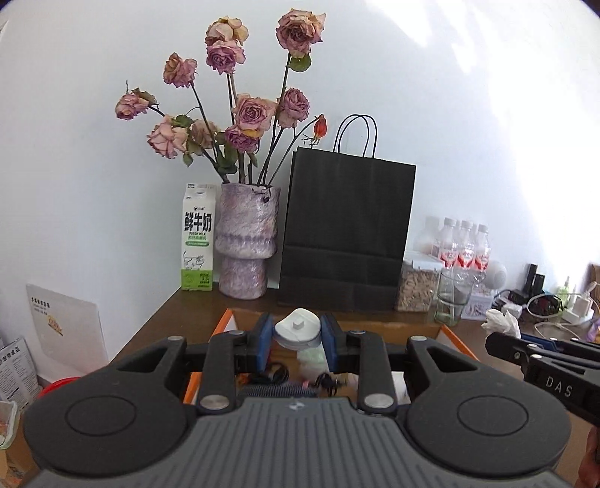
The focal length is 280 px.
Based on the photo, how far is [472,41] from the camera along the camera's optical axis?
54.2 centimetres

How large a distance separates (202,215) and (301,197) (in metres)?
0.210

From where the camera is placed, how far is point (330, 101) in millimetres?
599

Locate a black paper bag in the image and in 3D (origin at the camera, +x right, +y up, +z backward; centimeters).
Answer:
[347,233], at (10.1, 3.6, -56.4)

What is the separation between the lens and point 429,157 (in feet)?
2.067

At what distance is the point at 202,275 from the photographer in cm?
59.3

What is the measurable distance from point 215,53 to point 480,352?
0.694 metres

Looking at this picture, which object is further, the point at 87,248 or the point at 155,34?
the point at 87,248

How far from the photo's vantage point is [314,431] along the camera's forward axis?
0.162ft

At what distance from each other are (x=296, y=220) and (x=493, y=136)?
0.630m

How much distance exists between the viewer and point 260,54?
567mm

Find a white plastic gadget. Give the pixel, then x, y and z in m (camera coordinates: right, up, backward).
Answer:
(298, 329), at (0.001, -0.041, -0.144)

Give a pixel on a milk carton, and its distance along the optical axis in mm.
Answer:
(198, 238), 572 mm

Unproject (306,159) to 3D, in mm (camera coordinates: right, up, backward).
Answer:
(18, 183, -540)

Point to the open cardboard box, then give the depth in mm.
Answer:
[416, 329], 388 mm

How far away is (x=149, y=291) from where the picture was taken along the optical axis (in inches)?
27.47

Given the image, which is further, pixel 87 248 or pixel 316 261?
pixel 87 248

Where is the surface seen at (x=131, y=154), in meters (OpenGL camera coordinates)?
(-0.439, 0.256, -0.614)

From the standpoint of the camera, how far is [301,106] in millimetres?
444

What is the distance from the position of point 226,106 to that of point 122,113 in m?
0.264
